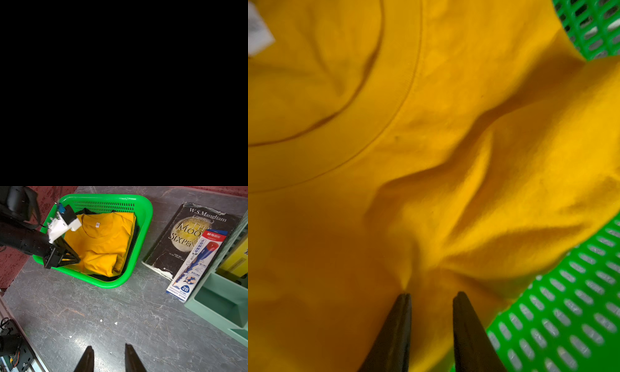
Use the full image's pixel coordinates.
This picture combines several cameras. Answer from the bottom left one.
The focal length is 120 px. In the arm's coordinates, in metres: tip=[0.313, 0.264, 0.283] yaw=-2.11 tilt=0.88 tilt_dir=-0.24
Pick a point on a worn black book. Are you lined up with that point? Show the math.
Worn black book: at (187, 231)
Spot straight below the gripper: (142, 339)
Offset right in the picture ≈ 0.154 m
Offset up in the picture ≈ 0.272 m
Picture right, in the arm's axes = (cos(yaw), sin(yaw)) = (cos(-2.11), sin(-2.11)) = (-0.513, -0.858)
Picture up, in the arm's axes = (-sin(yaw), cos(yaw)) = (0.858, -0.513)
Move = offset right · picture right + offset up · picture up = 0.154 · (-0.513, -0.858) + 0.272 · (0.858, -0.513) = (0.154, -0.272) m
Goal = tip + move = (0.313, 0.264) + (0.154, -0.272) = (0.467, -0.008) m
Length of the move = √(0.154² + (-0.272)²) = 0.313 m
Lined up (within 0.02 m)? 0.313 ≥ 0.02, so no
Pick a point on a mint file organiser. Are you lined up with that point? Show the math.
Mint file organiser: at (238, 298)
Spot straight below the gripper: (142, 339)
Offset right in the picture ≈ 0.203 m
Offset up in the picture ≈ 0.077 m
Picture right, in the arm's axes = (cos(yaw), sin(yaw)) = (cos(-2.11), sin(-2.11)) = (-0.513, -0.858)
Picture up, in the arm's axes = (-sin(yaw), cos(yaw)) = (0.858, -0.513)
Move = offset right · picture right + offset up · picture up = 0.203 · (-0.513, -0.858) + 0.077 · (0.858, -0.513) = (-0.038, -0.214) m
Goal = tip + move = (0.313, 0.264) + (-0.038, -0.214) = (0.275, 0.050) m
Length of the move = √((-0.038)² + (-0.214)²) = 0.217 m
Lined up (within 0.02 m)? 0.217 ≥ 0.02, so no
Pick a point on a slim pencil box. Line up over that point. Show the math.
Slim pencil box: at (197, 260)
Spot straight below the gripper: (142, 339)
Offset right in the picture ≈ 0.153 m
Offset up in the picture ≈ 0.174 m
Picture right, in the arm's axes = (cos(yaw), sin(yaw)) = (cos(-2.11), sin(-2.11)) = (-0.513, -0.858)
Picture up, in the arm's axes = (-sin(yaw), cos(yaw)) = (0.858, -0.513)
Move = offset right · picture right + offset up · picture up = 0.153 · (-0.513, -0.858) + 0.174 · (0.858, -0.513) = (0.071, -0.221) m
Goal = tip + move = (0.313, 0.264) + (0.071, -0.221) = (0.384, 0.043) m
Length of the move = √(0.071² + (-0.221)²) = 0.232 m
Lined up to begin with (within 0.02 m)? 0.232 ≥ 0.02, so no
